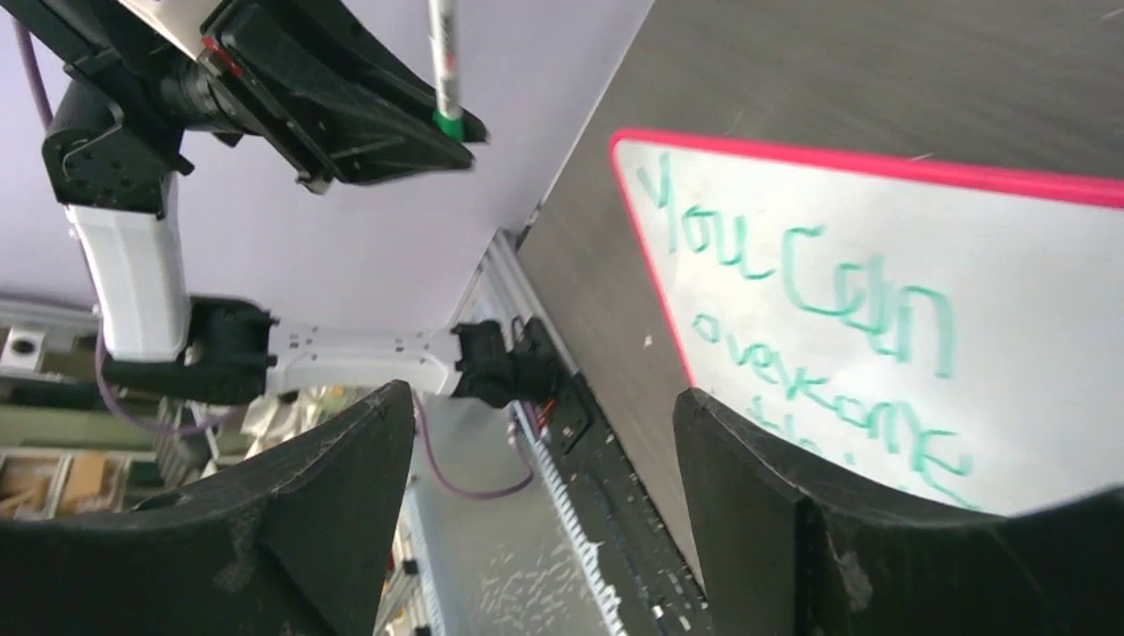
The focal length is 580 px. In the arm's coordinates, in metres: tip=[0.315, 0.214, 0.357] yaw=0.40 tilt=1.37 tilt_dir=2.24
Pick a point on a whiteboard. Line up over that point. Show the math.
Whiteboard: at (891, 290)
Where the gripper would land: (911, 461)
Gap right in the image: about 0.033 m (as if seen from straight overhead; perspective puts the point's pixel left of the landing spot)
Gap up in the image: about 0.061 m
Image right, in the arm's axes = (cos(yaw), sin(yaw)) = (cos(0.40), sin(0.40)) = (0.921, 0.389)
Image up, in the arm's axes = (-sin(yaw), cos(yaw)) = (-0.389, 0.921)
Move = gap right * image right + gap up * image up = 0.033 * (0.921, 0.389) + 0.061 * (-0.389, 0.921) = (0.007, 0.069) m
Goal = tip + move = (0.315, 0.214) + (0.007, 0.069) = (0.322, 0.283) m
Distance to move = sqrt(0.007^2 + 0.069^2) = 0.069 m
Already lined up (within 0.02 m)? 0.069 >= 0.02, so no
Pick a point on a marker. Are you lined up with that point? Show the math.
Marker: at (447, 113)
Where the gripper would land: (911, 461)
Gap right in the image: about -0.095 m
Gap up in the image: about 0.162 m
Image right, in the arm's axes = (cos(yaw), sin(yaw)) = (cos(0.40), sin(0.40)) = (0.921, 0.389)
Image up, in the arm's axes = (-sin(yaw), cos(yaw)) = (-0.389, 0.921)
Move = gap right * image right + gap up * image up = -0.095 * (0.921, 0.389) + 0.162 * (-0.389, 0.921) = (-0.151, 0.112) m
Goal = tip + move = (0.315, 0.214) + (-0.151, 0.112) = (0.164, 0.326) m
Distance to move = sqrt((-0.151)^2 + 0.112^2) = 0.188 m
Lined up (within 0.02 m)? 0.188 >= 0.02, so no
